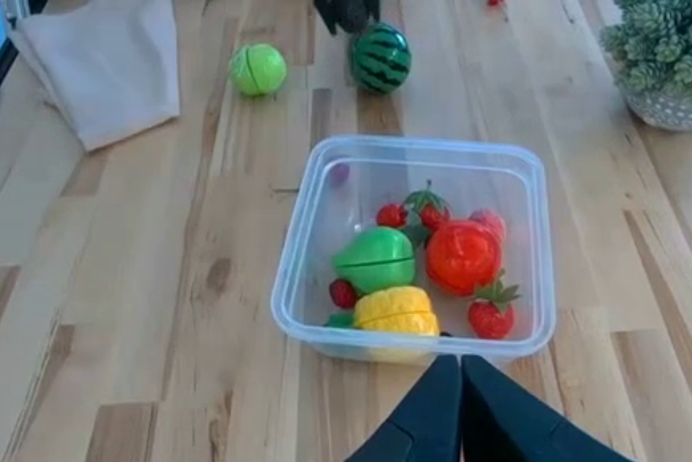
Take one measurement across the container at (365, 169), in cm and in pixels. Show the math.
True size: about 17.5 cm
Edges: (285, 244), (550, 257)
Size in the image = sqrt((550 - 285)^2 + (257 - 244)^2) = 265 px
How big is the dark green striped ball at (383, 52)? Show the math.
True size: about 5.9 cm
Edges: (366, 88), (395, 29)
Size in the image = sqrt((395 - 366)^2 + (88 - 29)^2) = 66 px
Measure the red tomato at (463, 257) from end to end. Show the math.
True size: about 5.3 cm
Edges: (463, 220), (463, 295)
Size in the image = 295 - 220 = 75 px
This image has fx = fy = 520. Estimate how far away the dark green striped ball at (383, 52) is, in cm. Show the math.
Distance from the camera = focal length * true size / size in the image = 520 * 5.9 / 66 = 46.5 cm
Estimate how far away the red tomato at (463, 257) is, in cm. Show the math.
Distance from the camera = focal length * true size / size in the image = 520 * 5.3 / 75 = 36.7 cm
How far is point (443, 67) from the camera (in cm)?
54.3
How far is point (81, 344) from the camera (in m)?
0.364
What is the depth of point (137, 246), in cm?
41.2
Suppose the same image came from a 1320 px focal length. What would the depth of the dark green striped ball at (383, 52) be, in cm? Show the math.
Distance from the camera = focal length * true size / size in the image = 1320 * 5.9 / 66 = 118.0 cm
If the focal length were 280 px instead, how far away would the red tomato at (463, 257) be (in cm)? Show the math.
Distance from the camera = focal length * true size / size in the image = 280 * 5.3 / 75 = 19.8 cm
